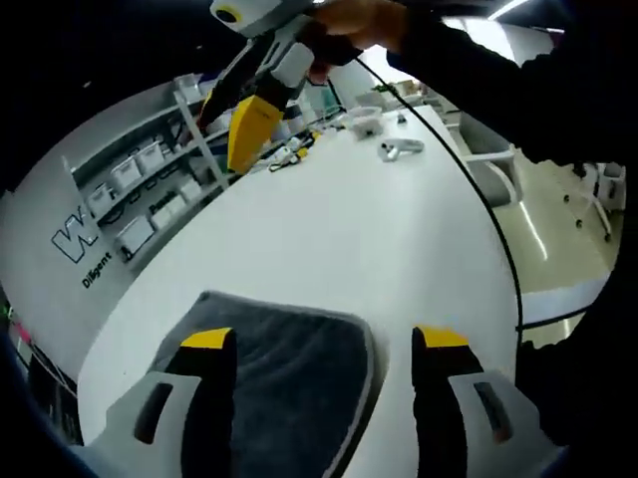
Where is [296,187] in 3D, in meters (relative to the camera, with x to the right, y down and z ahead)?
(-0.079, -0.153, 0.622)

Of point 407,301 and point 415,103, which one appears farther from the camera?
point 415,103

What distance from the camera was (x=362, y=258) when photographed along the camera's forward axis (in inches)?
11.07

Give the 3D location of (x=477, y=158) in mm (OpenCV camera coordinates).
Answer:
(474, -245, 491)

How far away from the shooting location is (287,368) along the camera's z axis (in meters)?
0.180

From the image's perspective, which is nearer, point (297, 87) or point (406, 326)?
point (297, 87)

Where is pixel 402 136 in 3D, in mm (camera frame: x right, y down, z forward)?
(287, -367, 666)

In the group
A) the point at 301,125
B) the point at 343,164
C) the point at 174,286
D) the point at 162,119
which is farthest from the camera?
the point at 301,125

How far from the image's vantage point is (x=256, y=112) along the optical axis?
106mm

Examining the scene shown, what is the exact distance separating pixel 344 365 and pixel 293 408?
0.063 m

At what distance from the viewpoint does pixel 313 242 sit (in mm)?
357

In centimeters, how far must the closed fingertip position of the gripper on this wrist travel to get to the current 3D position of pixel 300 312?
11.5

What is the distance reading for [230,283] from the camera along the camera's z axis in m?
0.356

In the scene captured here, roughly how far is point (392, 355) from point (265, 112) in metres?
0.214

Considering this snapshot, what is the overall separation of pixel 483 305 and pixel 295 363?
195 millimetres

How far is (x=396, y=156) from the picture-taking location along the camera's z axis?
0.512 meters

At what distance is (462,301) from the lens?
0.172 metres

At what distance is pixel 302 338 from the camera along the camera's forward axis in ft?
0.668

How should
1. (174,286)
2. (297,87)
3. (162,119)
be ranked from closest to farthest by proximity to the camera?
(297,87)
(174,286)
(162,119)

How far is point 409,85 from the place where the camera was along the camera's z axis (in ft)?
8.712

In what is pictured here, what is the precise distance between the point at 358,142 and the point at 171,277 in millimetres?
833

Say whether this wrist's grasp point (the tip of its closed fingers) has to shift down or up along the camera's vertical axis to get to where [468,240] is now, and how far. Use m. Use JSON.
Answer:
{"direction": "up", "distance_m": 0.048}

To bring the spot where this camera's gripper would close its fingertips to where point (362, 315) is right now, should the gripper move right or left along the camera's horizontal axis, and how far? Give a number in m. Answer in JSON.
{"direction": "right", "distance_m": 0.045}

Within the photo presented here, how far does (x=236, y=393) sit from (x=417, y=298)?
21.9 cm

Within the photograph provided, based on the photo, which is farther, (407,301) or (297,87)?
(407,301)

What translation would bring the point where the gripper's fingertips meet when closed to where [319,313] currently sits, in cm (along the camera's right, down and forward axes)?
(-0.1, 3.0, 9.5)

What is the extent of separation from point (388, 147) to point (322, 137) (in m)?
0.820
